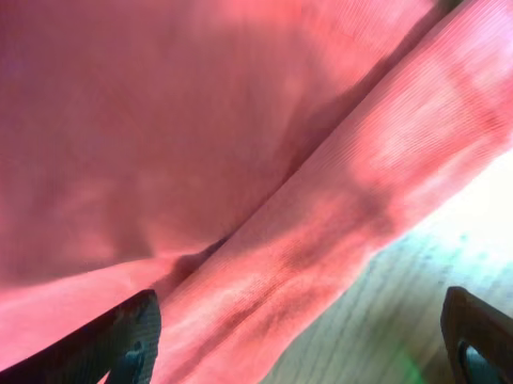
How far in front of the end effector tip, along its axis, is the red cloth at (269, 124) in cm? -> Roughly 3.2 centimetres.
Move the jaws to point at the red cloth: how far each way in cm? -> Left 0.9 centimetres, then up 4.6 centimetres.
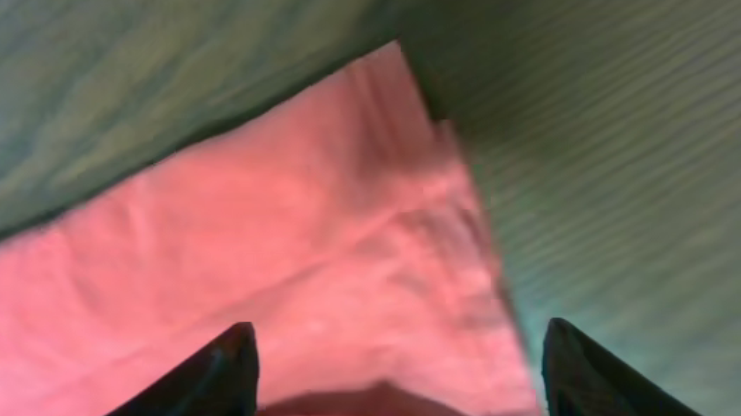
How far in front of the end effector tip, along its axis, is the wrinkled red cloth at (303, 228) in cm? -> Roughly 7.9 centimetres.
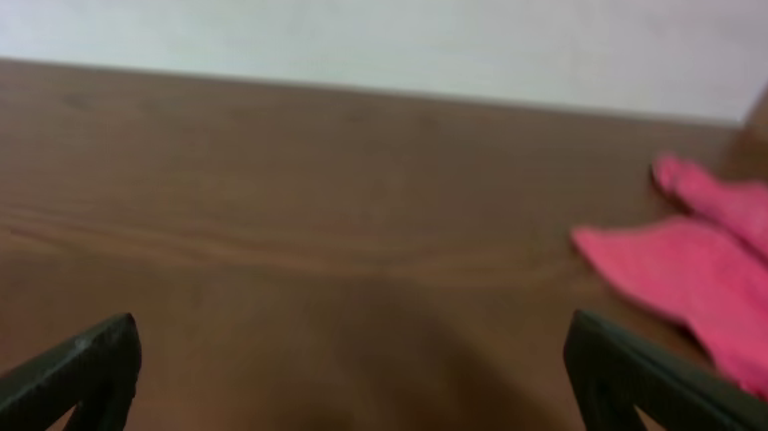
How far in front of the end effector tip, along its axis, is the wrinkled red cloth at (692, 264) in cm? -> Roughly 22.4 centimetres.
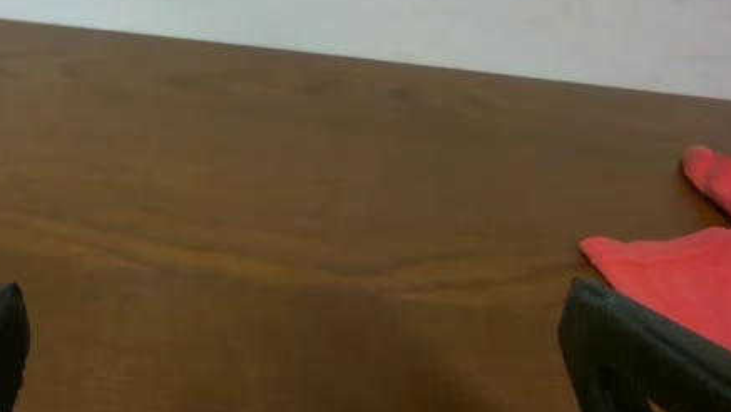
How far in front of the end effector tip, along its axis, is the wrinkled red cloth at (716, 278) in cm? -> Roughly 21.4 centimetres.
